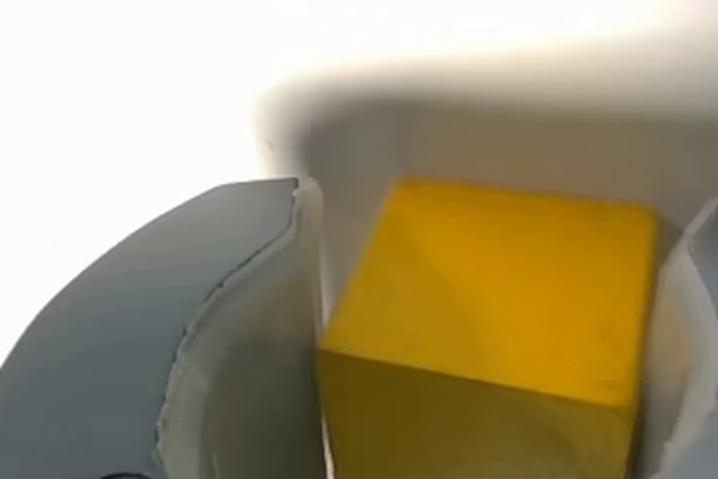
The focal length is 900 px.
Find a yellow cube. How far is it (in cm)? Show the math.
Pixel: (482, 348)
Endpoints: (321, 346), (638, 386)
Apparent span = √((638 − 321)² + (386 − 346)²) = 320 px
Physical span ≈ 3.7 cm
Depth = focal length × physical span / apparent span = 900 × 3.7 / 320 = 10.4 cm
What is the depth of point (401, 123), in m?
0.14
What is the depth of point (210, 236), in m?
0.10
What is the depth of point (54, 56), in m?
0.15
